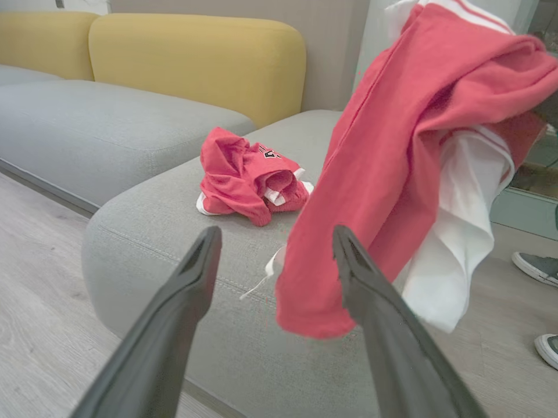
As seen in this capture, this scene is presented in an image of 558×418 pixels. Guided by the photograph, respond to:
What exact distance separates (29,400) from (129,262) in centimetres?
38.7

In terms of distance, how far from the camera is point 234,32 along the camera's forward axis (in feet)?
3.614

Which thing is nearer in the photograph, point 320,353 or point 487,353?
point 320,353

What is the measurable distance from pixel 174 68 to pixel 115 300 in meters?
1.146

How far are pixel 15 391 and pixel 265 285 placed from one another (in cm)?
57.8

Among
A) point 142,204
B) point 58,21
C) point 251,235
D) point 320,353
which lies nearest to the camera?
point 320,353

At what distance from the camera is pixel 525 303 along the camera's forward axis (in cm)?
84.3

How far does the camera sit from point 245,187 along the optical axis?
0.433 m

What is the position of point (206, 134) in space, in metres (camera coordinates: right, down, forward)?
(-0.231, -0.236, 0.896)

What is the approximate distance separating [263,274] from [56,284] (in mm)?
703

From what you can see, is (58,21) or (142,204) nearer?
(142,204)

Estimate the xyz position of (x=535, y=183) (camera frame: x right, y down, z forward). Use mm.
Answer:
(1112, -108, 1173)

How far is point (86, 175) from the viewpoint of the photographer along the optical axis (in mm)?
868

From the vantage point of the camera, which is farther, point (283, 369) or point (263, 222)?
point (263, 222)

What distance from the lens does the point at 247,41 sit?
1.075 meters

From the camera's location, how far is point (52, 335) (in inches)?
25.37

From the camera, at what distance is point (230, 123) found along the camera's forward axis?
101.5cm

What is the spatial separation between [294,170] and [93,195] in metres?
0.736

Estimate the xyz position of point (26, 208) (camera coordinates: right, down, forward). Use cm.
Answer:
(-94.8, -0.3, 105.1)

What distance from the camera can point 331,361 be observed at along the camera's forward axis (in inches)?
13.67

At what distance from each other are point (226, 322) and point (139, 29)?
1493mm

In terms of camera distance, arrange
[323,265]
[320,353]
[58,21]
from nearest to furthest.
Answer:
[323,265] < [320,353] < [58,21]

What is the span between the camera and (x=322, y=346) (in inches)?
13.70
